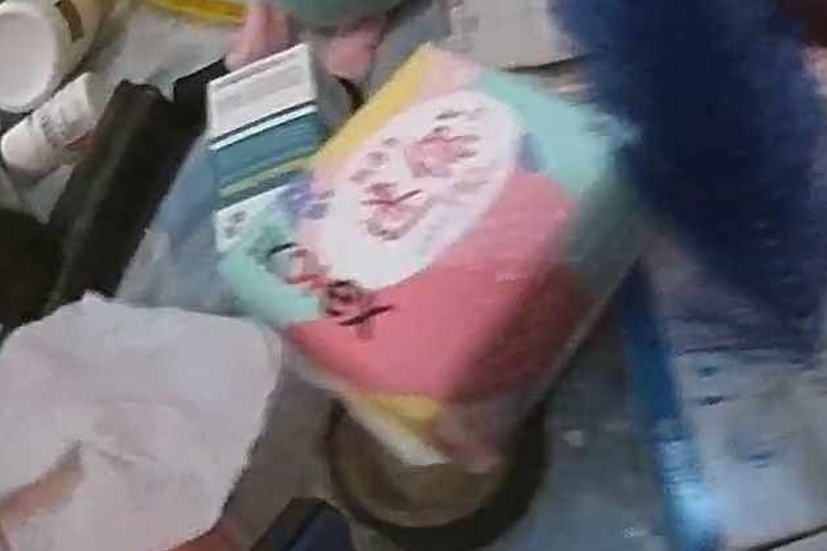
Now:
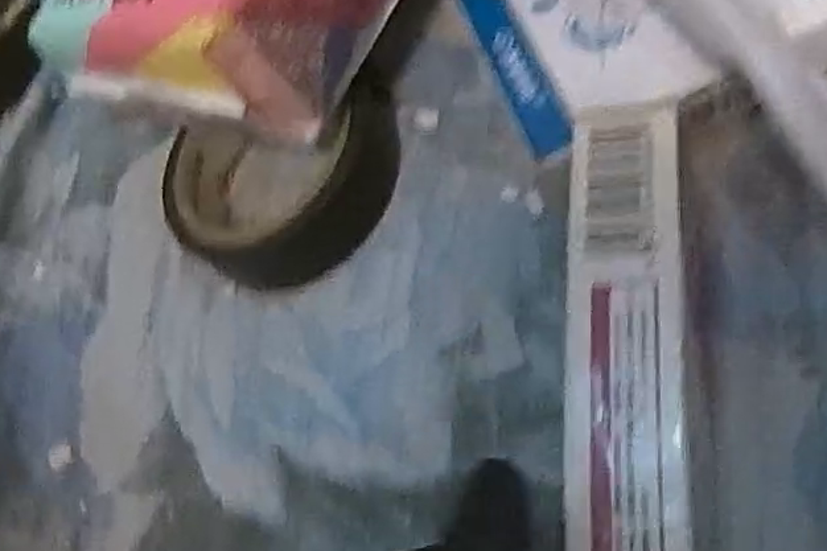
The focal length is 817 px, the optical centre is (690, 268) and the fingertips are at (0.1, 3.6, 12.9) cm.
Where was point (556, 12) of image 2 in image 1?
[718, 413]
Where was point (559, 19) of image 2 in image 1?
[719, 422]
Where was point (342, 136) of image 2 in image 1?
[505, 463]
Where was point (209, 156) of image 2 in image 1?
[386, 454]
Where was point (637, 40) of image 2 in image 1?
[781, 463]
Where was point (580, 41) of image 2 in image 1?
[734, 452]
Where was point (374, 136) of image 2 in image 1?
[528, 452]
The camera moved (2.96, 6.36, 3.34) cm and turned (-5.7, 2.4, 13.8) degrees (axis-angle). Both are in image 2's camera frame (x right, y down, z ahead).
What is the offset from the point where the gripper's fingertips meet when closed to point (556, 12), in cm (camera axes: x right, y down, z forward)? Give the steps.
Match in image 1: (718, 413)
Lens distortion: small
Without the rotation = (718, 413) rotated by (5.7, -2.4, -13.8) degrees = (708, 324)
Shift in y = 324 - 12 = 312 px
Pixels from centre = 324 - 268 = 56 px
Depth = (focal length × move down - pixels from centre × move ahead) / shift = (817 × 6.36 - 56 × 3.34) / 312 = (5196.12 - 187.04) / 312 = 5009.08 / 312 = 16.1 cm
Right of the camera ≈ -2.7 cm
Down from the camera ≈ -5.3 cm
From the fingertips = (right, down, depth) - fingertips = (-2.7, -5.3, 16.1) - (0.1, 3.6, 12.9) = (-2.8, -8.9, 3.2) cm
Between the fingers? no
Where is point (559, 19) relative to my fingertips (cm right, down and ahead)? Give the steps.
Match in image 1: (719, 422)
Lens distortion: small
Without the rotation = (719, 422) rotated by (5.7, -2.4, -13.8) degrees = (711, 333)
Shift in y = 333 - 19 = 314 px
Pixels from centre = 333 - 268 = 65 px
Depth = (focal length × move down - pixels from centre × move ahead) / shift = (817 × 6.36 - 65 × 3.34) / 314 = (5196.12 - 217.1) / 314 = 4979.02 / 314 = 15.9 cm
Right of the camera ≈ -2.7 cm
Down from the camera ≈ -5.1 cm
From the fingertips = (right, down, depth) - fingertips = (-2.7, -5.1, 15.9) - (0.1, 3.6, 12.9) = (-2.8, -8.7, 3.0) cm
Between the fingers? no
